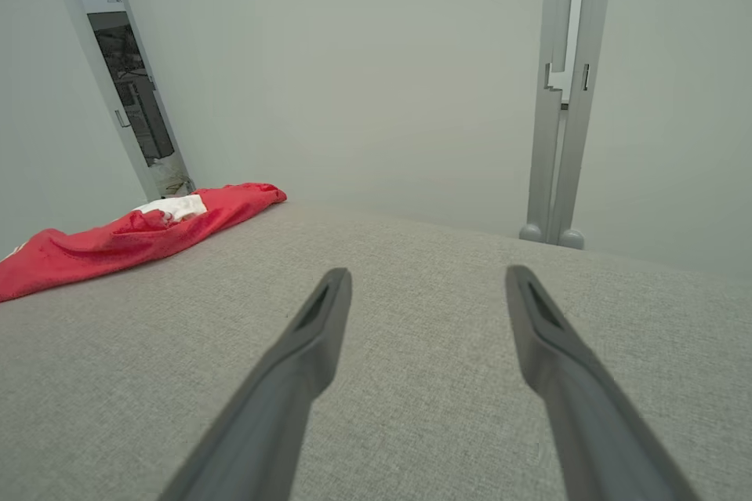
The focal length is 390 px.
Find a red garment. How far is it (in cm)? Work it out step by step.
Position in the image: (59, 259)
Edges: (109, 224), (122, 269)
Span in pixels = √((122 − 109)² + (269 − 224)²) = 47 px
Physical span ≈ 4.6 cm
Depth = focal length × physical span ÷ span in pixels = 390 × 4.6 ÷ 47 = 38.2 cm
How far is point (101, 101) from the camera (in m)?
0.753
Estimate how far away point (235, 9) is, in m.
0.769
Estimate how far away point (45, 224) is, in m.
0.719
